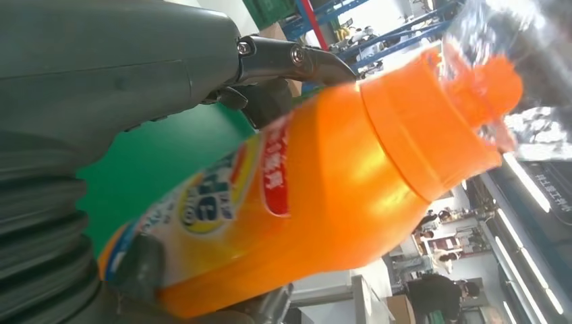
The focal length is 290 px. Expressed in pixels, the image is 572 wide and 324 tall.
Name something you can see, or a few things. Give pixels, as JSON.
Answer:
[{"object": "bottle", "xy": [324, 175]}]

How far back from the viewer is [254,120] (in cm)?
88.7
